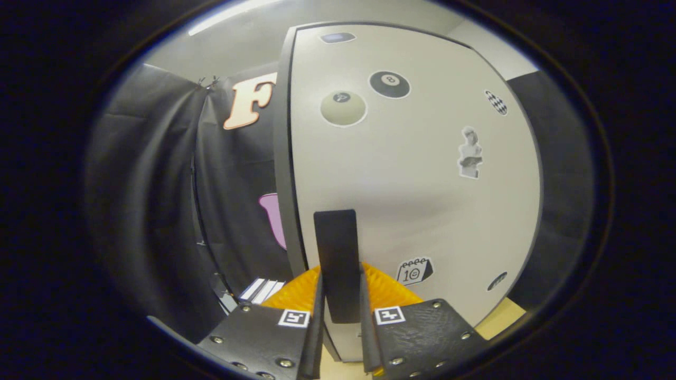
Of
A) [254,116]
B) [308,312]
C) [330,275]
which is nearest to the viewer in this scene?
[308,312]

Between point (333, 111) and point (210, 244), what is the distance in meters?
0.876

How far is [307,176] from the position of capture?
140mm

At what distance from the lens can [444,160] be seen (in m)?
0.137

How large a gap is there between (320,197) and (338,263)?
6.2 cm

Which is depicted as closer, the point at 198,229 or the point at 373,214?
the point at 373,214

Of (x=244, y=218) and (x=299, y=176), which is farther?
(x=244, y=218)

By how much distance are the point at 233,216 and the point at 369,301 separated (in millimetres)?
733

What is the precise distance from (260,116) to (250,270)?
0.770m

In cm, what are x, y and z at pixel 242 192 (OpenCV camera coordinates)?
(-40.7, -1.9, 61.7)

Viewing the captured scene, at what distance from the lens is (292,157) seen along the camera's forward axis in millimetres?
140

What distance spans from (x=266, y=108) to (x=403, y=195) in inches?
26.78

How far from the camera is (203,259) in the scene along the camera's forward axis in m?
0.632

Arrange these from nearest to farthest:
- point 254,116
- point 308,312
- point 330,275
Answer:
point 308,312 → point 330,275 → point 254,116

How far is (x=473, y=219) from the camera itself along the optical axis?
0.142m

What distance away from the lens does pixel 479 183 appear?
0.454 feet

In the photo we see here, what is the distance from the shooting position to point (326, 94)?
13.4 cm

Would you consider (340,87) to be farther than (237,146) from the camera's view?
No

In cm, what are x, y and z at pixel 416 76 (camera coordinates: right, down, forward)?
(8.2, -15.2, 13.1)

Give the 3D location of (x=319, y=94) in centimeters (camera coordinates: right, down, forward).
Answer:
(-2.1, -10.9, 13.4)

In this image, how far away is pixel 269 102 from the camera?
551mm

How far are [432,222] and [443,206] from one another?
0.81 inches

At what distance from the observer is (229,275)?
0.651m
